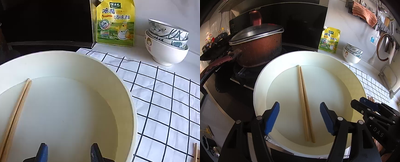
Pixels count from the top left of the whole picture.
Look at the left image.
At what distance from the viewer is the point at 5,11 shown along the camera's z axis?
43.0cm

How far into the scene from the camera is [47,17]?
1.400 feet

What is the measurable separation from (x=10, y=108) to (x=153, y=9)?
1.557ft

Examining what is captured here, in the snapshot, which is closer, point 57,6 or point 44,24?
point 57,6

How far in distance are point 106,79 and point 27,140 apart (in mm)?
150

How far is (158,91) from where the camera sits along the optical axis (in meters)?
0.296

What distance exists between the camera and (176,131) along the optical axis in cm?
22.0

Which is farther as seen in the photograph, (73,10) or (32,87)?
(73,10)

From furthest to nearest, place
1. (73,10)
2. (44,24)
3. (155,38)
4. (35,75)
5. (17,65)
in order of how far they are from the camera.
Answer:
(44,24) > (73,10) > (155,38) > (35,75) > (17,65)

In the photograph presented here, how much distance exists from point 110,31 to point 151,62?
16.2 cm

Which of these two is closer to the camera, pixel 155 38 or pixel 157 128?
pixel 157 128

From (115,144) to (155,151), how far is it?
7.6cm

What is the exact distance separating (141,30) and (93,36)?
16.0 cm

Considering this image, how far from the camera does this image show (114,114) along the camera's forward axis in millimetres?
209

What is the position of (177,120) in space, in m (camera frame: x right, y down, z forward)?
(0.156, 0.064, 0.239)

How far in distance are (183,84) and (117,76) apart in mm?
217

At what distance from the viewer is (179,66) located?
0.400 m

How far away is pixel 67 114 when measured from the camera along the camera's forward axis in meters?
0.209

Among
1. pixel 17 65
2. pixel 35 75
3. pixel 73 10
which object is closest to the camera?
pixel 17 65

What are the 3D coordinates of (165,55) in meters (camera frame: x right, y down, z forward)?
(0.174, -0.077, 0.346)

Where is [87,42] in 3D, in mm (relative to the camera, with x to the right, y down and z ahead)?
(-36, -126, 454)

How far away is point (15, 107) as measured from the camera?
21.0 cm

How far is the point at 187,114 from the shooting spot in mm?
251
